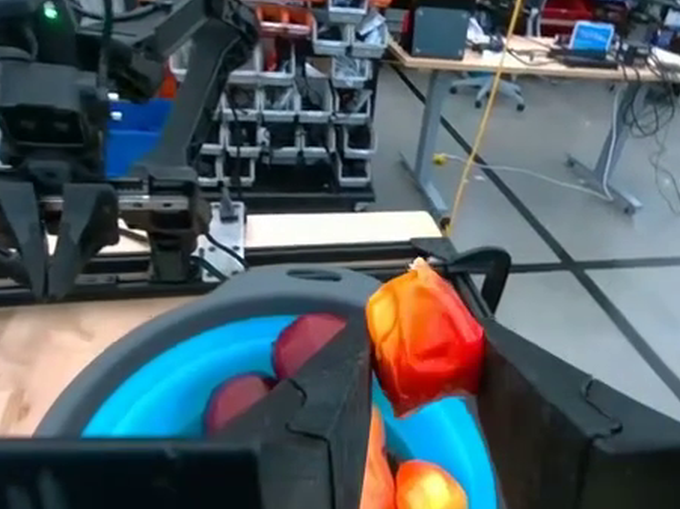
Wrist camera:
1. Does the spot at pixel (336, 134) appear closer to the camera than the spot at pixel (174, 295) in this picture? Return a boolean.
false
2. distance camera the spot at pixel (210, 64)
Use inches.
24.1 inches
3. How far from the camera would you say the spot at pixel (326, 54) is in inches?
81.2 inches
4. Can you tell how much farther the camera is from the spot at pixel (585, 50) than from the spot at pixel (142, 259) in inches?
66.8 inches
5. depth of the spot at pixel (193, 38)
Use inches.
24.2 inches
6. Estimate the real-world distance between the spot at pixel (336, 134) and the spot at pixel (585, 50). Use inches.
51.5 inches
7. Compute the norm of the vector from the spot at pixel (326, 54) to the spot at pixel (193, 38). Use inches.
61.5 inches
